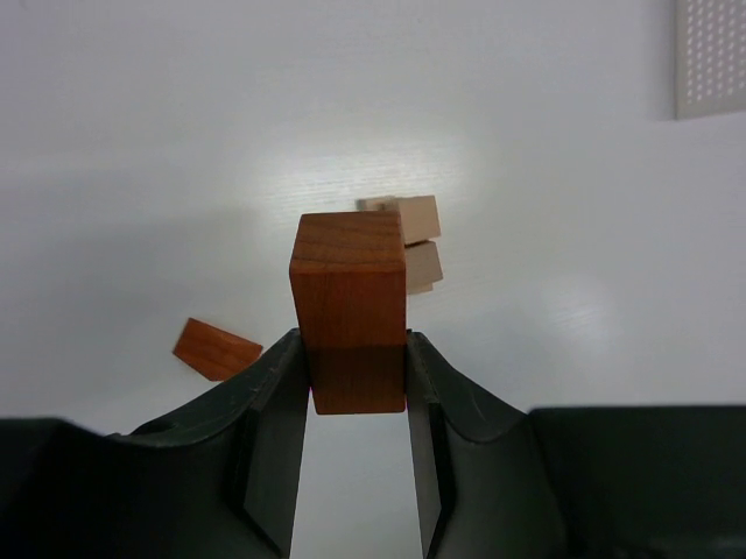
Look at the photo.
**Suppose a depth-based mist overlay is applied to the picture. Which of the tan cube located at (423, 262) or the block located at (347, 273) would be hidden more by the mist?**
the tan cube

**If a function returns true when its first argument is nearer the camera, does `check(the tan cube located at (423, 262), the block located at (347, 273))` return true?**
no

